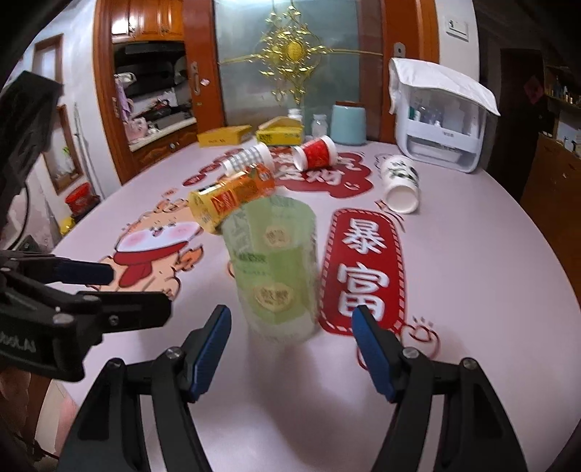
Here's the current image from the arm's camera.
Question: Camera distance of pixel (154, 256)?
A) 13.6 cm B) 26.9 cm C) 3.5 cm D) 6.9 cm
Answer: B

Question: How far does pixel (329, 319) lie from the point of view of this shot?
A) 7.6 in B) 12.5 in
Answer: A

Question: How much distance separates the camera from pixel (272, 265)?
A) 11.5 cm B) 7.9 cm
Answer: A

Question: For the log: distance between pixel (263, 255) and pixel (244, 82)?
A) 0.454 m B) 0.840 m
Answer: B

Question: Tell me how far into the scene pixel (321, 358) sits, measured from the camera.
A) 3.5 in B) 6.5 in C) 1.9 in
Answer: B

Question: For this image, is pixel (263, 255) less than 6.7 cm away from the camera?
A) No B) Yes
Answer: A

